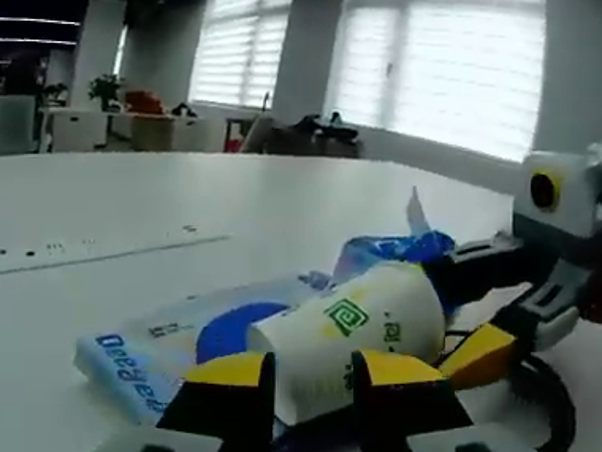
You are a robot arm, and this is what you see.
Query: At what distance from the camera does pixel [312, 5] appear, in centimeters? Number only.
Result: 281.5
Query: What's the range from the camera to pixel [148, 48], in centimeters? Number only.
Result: 473.9
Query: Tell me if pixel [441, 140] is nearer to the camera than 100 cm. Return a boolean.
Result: false
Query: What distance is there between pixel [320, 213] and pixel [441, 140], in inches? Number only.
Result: 78.1
